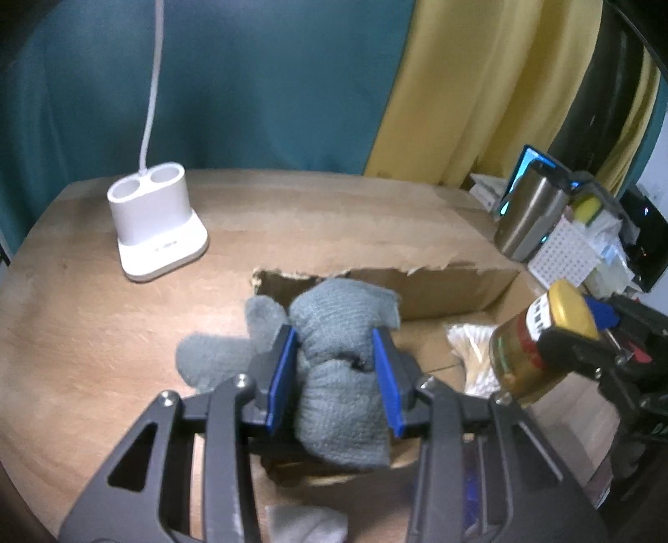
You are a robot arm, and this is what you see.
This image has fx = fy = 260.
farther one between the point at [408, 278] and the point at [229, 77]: The point at [229, 77].
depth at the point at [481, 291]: 23 centimeters.
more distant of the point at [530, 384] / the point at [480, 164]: The point at [480, 164].
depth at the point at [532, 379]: 11 centimeters.
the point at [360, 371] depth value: 11 centimeters.
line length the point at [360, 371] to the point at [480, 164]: 61 centimeters.
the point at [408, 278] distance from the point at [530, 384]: 12 centimeters.
